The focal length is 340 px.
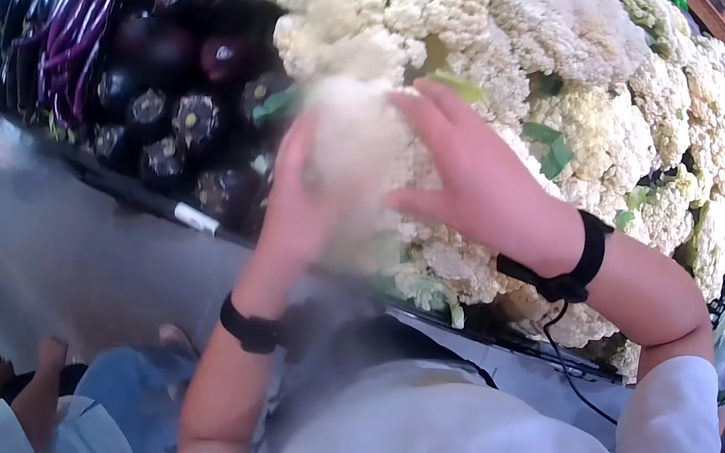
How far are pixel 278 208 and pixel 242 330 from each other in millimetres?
113

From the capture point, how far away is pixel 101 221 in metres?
1.023

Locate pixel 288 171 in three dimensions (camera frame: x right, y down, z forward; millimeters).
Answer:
(-65, -48, 295)

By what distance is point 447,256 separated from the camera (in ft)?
1.242

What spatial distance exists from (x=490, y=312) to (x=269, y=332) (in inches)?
14.40

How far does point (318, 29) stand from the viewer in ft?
0.932

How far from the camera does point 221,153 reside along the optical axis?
1.559ft

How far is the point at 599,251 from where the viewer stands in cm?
20.0

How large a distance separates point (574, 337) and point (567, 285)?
0.734 feet

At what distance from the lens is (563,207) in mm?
210

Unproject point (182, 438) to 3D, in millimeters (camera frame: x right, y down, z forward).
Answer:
(-179, 221, 264)

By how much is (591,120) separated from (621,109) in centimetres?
6.2

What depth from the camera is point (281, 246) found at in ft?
0.948

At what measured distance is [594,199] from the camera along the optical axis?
365 mm

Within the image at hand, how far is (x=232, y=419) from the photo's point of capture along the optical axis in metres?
0.278

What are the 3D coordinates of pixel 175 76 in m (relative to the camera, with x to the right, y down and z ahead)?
(-0.278, -0.228, 0.423)
